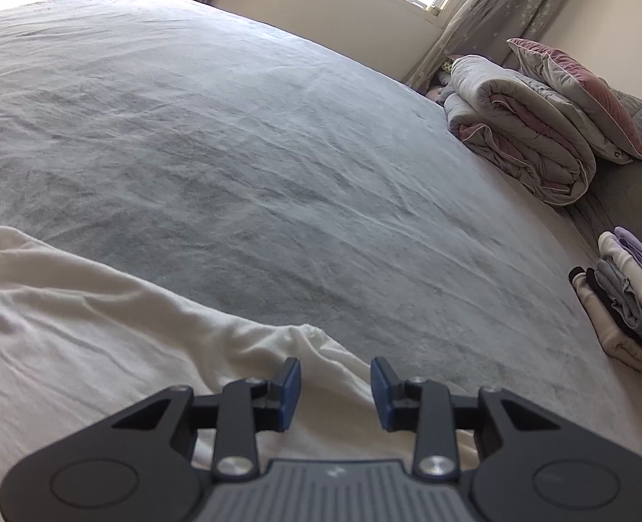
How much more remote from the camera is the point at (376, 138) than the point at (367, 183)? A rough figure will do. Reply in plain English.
150 mm, approximately.
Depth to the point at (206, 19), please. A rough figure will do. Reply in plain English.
Roughly 845 mm.
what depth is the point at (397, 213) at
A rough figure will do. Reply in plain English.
Depth: 373 mm.
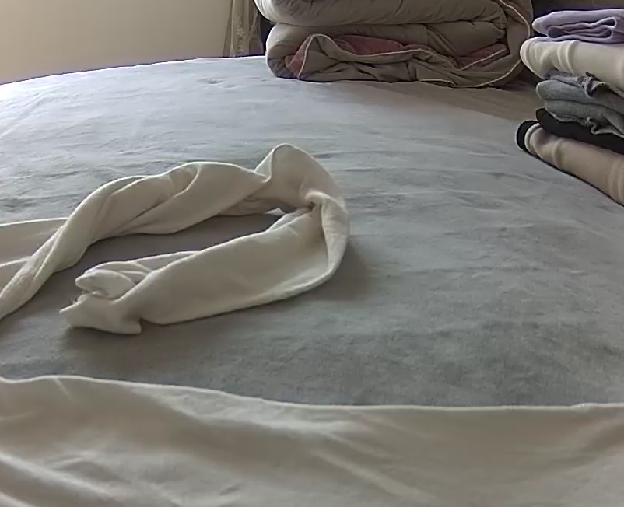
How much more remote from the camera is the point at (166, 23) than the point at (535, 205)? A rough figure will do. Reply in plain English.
1933 mm, approximately.
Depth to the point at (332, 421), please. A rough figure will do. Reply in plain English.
Roughly 173 mm.
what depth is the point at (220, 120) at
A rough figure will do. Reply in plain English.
Depth: 648 mm.
